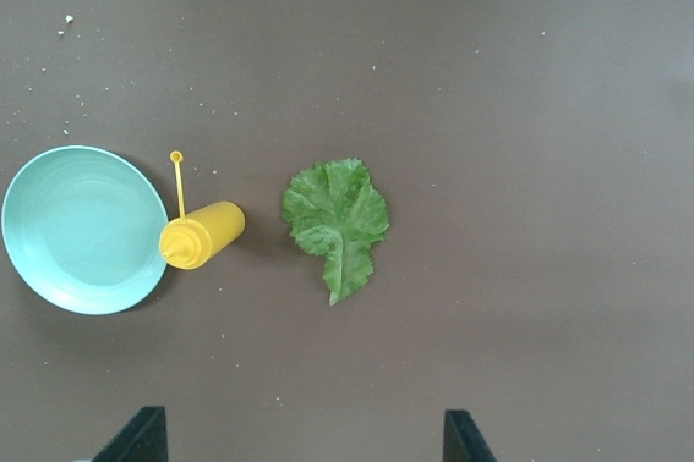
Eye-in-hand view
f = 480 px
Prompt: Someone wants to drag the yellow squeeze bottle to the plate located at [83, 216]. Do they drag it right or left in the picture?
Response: left

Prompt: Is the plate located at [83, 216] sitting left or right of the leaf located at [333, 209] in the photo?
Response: left

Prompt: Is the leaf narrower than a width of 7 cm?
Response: no

